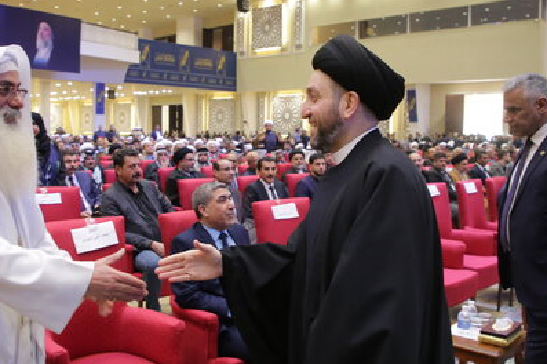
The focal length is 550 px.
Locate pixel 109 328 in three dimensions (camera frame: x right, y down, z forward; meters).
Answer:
(-0.78, 0.70, 2.64)

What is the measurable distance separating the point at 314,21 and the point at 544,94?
2141cm

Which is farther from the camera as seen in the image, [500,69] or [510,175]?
[500,69]

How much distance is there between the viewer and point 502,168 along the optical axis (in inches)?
367

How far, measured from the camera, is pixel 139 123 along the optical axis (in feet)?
106

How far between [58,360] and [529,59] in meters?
18.0

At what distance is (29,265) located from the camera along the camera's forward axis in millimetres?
1434

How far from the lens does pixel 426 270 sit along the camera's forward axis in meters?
1.26

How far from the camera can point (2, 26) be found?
1241 cm

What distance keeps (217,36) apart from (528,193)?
2832 cm

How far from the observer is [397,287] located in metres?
1.15

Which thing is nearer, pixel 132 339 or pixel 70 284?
pixel 70 284

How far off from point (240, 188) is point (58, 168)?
1.94 meters

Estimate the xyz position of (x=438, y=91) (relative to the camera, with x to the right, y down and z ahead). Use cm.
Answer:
(622, -341, 2092)

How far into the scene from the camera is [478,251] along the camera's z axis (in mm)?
4995

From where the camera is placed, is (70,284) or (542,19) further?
(542,19)

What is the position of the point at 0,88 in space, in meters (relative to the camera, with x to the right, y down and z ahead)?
(-0.84, -0.28, 1.66)

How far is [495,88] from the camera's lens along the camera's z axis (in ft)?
64.5

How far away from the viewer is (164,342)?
2.45 meters

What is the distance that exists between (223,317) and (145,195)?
6.71 ft

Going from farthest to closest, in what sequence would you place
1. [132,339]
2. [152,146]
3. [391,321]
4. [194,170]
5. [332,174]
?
[152,146]
[194,170]
[132,339]
[332,174]
[391,321]

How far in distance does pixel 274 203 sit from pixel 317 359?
286 cm

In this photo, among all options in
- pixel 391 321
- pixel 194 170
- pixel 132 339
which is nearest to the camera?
pixel 391 321
